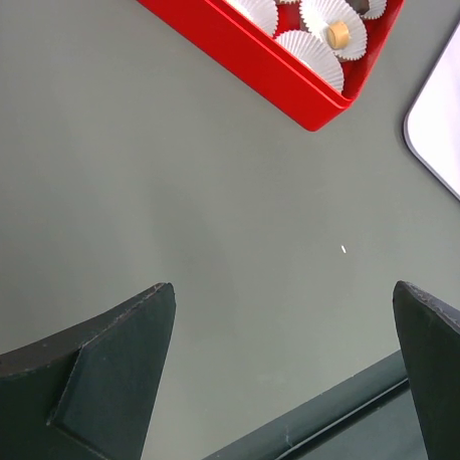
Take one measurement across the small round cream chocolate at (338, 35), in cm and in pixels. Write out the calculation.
Actual span ~ 2.7 cm
Edge pixels: (338, 21), (338, 48)
Span in the image = 48 - 21 = 27 px
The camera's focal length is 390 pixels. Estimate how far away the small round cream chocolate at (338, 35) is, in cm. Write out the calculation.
Depth = focal length * actual span / span in the image = 390 * 2.7 / 27 = 39.0 cm
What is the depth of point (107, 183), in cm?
30.4
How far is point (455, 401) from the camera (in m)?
0.095
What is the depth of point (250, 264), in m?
0.346
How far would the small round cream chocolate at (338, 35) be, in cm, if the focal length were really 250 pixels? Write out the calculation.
Depth = focal length * actual span / span in the image = 250 * 2.7 / 27 = 25.0 cm
